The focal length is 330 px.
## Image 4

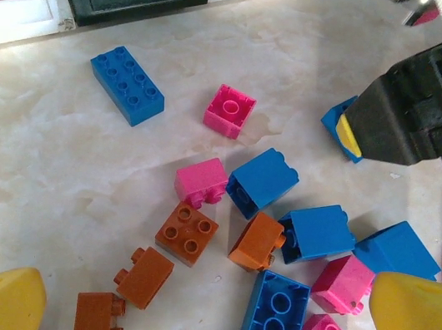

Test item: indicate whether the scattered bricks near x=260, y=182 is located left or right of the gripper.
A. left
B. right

B. right

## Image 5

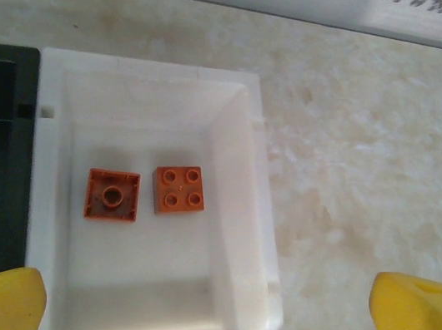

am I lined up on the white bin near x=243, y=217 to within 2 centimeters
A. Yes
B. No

B. No

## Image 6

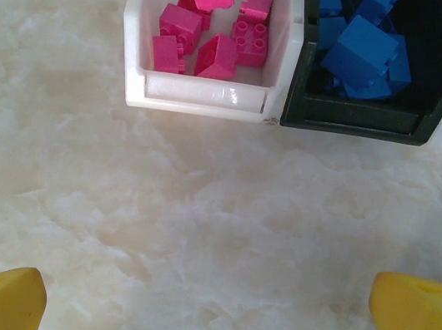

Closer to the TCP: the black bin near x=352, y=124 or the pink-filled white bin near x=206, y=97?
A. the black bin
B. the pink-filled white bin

B. the pink-filled white bin

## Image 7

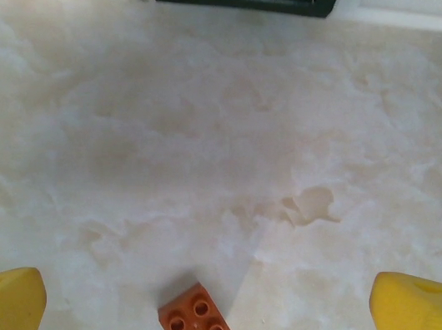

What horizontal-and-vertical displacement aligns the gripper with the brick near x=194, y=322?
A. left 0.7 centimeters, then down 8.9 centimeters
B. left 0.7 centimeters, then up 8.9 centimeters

A. left 0.7 centimeters, then down 8.9 centimeters

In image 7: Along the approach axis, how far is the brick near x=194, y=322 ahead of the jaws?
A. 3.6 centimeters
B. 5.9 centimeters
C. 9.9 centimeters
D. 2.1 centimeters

B. 5.9 centimeters

